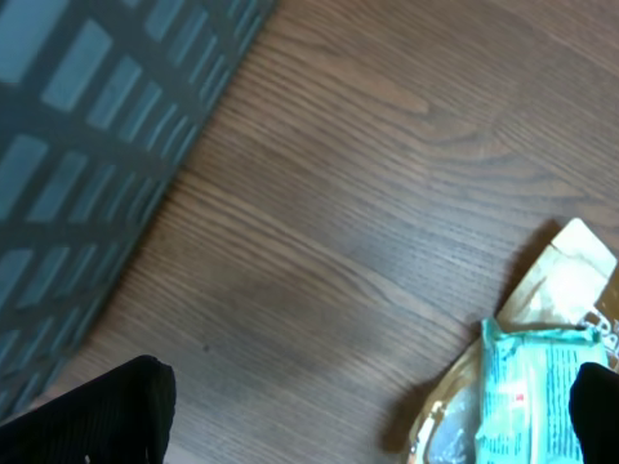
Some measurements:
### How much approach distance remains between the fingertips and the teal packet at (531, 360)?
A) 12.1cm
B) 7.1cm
A)

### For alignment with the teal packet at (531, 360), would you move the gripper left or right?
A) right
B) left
A)

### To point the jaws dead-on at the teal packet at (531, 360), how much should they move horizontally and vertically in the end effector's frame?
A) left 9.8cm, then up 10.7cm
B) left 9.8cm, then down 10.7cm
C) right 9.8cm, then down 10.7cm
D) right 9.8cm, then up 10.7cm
C)

